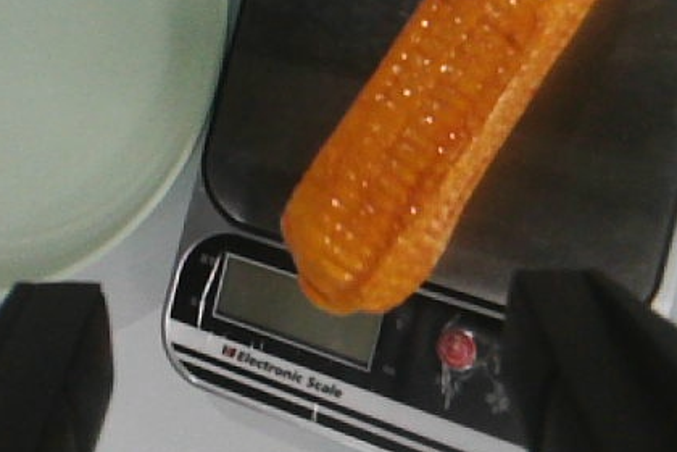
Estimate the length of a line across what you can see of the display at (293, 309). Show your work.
Real size ≈ 5.4 cm
Edges: (219, 282), (376, 340)
Apparent size = √((376 - 219)² + (340 - 282)²) = 167 px
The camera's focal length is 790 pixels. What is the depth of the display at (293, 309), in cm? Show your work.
Depth = focal length × real size / apparent size = 790 × 5.4 / 167 = 25.5 cm
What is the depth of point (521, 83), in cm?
19.2
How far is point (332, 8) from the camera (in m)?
0.241
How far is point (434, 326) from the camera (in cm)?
24.1
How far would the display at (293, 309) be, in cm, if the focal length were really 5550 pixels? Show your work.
Depth = focal length × real size / apparent size = 5550 × 5.4 / 167 = 179.5 cm
